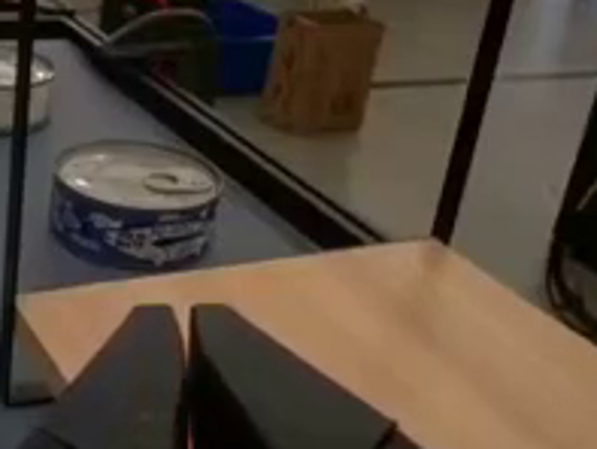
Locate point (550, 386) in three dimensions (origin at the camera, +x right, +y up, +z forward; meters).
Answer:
(0.081, -0.054, 0.357)

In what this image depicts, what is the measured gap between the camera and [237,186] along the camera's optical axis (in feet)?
1.895

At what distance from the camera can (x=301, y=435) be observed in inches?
2.98

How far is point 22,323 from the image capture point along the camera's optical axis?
0.326 metres

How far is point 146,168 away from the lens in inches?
19.67

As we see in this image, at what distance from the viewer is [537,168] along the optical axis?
331.6 centimetres

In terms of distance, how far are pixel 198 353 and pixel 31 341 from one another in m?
0.243

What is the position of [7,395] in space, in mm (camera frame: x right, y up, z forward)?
(-106, -63, 349)

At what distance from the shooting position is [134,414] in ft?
0.250

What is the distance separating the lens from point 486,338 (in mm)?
377

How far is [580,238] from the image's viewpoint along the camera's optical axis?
8.807 ft

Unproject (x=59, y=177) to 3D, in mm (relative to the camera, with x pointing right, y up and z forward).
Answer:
(-116, 22, 463)

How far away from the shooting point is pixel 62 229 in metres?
0.465

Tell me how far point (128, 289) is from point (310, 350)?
0.226 ft
